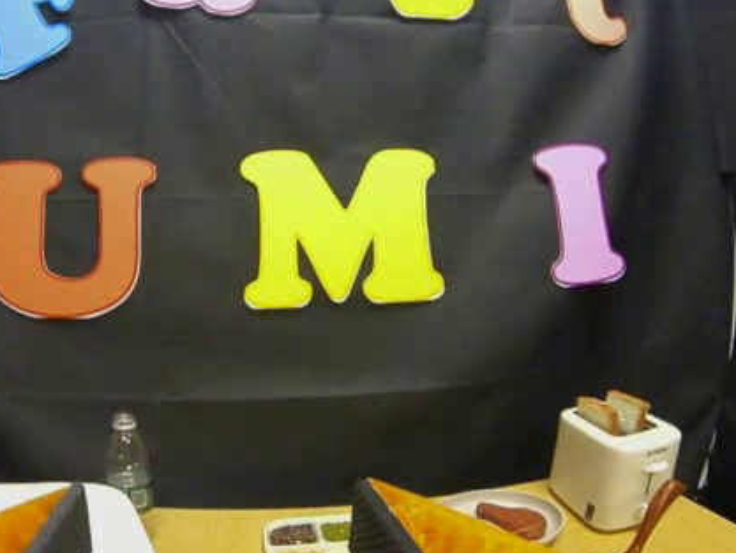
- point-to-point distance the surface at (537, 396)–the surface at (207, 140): 74.4 cm
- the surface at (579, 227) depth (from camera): 94.9 cm
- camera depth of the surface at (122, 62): 81.4 cm
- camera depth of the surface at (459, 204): 95.0 cm
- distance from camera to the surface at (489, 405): 93.1 cm
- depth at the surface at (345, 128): 90.6 cm
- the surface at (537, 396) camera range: 94.2 cm
